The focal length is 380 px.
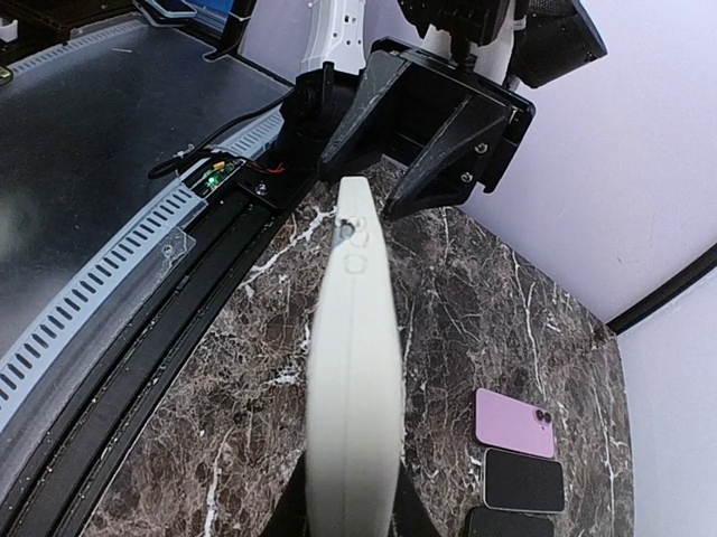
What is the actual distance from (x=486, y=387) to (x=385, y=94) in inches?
14.87

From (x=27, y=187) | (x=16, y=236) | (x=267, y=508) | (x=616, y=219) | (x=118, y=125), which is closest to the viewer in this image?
(x=267, y=508)

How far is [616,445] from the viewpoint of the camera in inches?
19.41

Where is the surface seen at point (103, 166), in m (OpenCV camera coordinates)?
(-0.269, -0.114, 0.355)

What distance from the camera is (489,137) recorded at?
0.17 meters

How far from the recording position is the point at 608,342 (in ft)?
2.18

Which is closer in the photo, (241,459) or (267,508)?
(267,508)

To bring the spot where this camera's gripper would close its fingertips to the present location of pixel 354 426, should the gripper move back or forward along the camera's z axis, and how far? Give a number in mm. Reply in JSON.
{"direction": "back", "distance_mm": 50}

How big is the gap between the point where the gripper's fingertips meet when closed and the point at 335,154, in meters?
0.12

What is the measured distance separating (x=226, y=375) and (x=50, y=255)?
0.20 m

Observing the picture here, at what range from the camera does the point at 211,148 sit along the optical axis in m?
0.45

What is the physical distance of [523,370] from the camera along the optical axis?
48.4 centimetres

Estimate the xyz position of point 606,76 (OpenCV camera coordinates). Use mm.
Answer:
(407, -304, 456)

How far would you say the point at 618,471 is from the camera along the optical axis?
460mm

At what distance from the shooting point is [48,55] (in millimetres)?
402

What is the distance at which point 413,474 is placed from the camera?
0.08m

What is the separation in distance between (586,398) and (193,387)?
57.9 centimetres

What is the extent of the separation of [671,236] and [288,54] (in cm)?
82.1

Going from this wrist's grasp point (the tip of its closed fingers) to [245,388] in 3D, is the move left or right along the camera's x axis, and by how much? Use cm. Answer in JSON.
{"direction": "left", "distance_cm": 8.6}

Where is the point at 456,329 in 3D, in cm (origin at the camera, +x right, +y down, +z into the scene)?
(13.7, 7.5, 46.6)

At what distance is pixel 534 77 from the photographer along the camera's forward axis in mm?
213

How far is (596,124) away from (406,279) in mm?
423

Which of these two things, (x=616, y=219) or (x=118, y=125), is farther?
(x=616, y=219)

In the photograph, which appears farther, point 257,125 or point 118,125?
point 257,125

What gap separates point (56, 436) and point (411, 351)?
353mm

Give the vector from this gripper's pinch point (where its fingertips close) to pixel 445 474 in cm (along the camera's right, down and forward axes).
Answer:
(9.7, 15.4, 24.6)

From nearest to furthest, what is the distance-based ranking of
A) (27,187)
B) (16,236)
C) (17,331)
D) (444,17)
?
(444,17) → (17,331) → (16,236) → (27,187)
